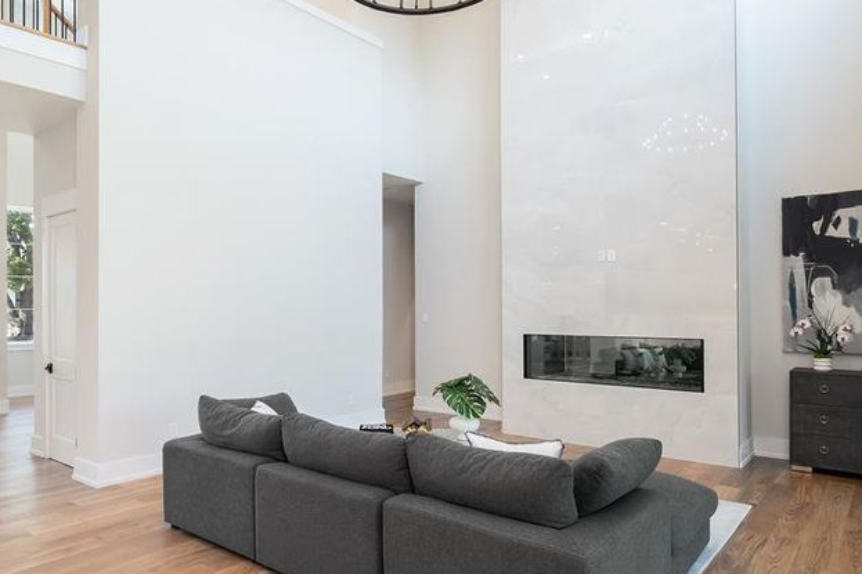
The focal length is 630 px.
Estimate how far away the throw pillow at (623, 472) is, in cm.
238.3
